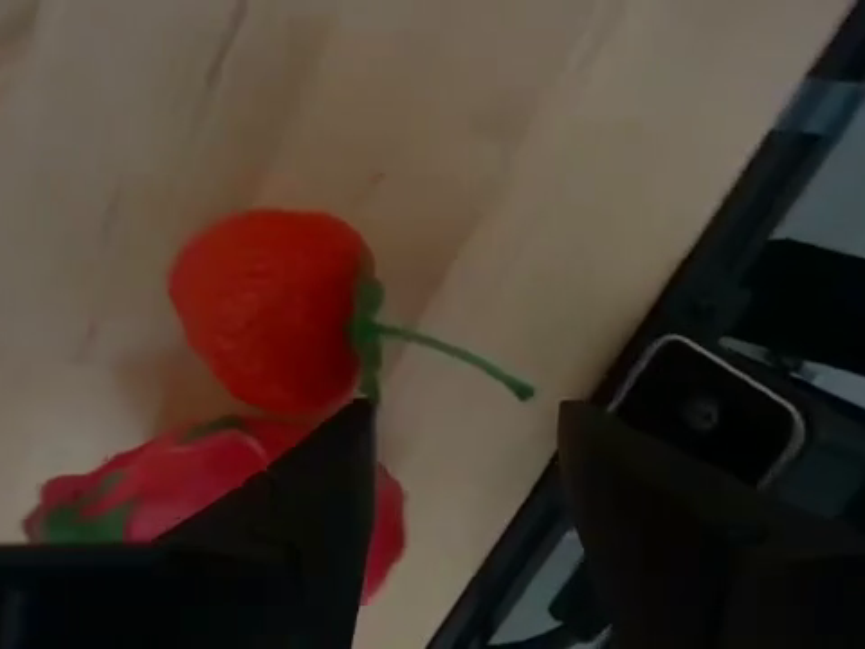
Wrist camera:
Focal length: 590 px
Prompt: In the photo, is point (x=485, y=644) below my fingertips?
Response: Yes.

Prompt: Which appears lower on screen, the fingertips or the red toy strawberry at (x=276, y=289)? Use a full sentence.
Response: In the frame, the fingertips appear lower than the red toy strawberry at (x=276, y=289).

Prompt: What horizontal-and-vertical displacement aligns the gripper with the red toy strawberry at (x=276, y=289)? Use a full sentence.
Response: Getting the TCP in line with the red toy strawberry at (x=276, y=289) takes 3.6 cm left and 2.5 cm up.

